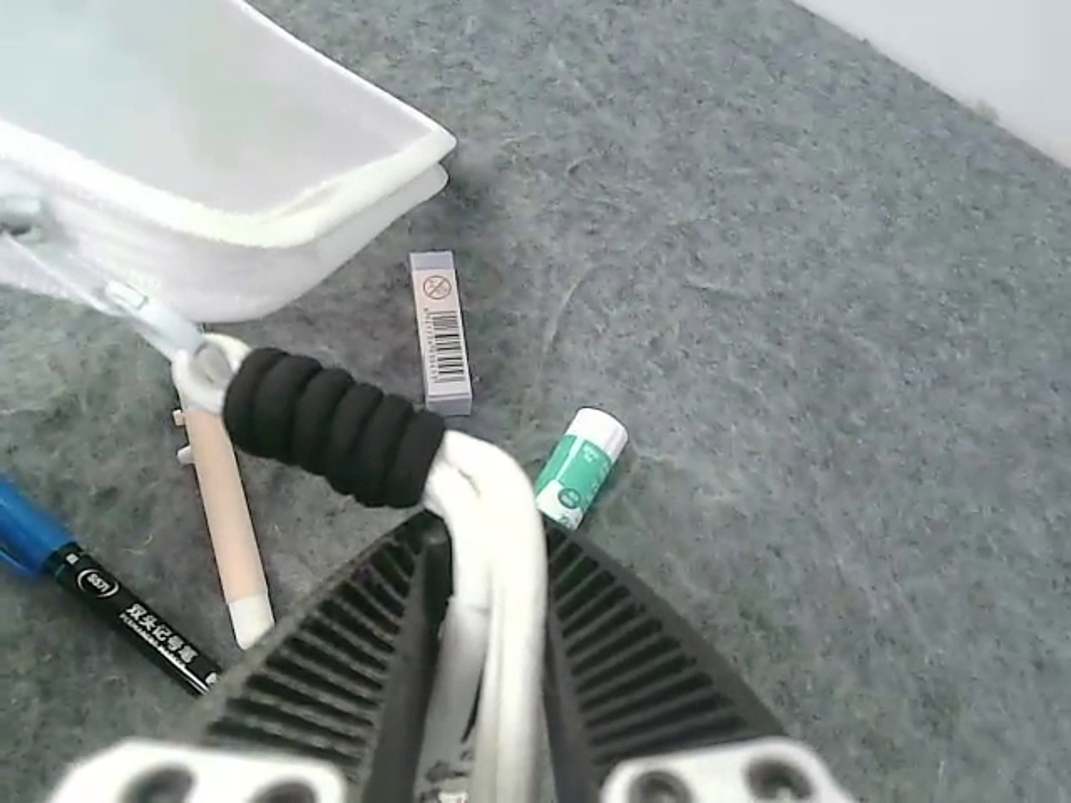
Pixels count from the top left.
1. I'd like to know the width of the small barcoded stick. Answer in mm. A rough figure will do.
approx. 17 millimeters
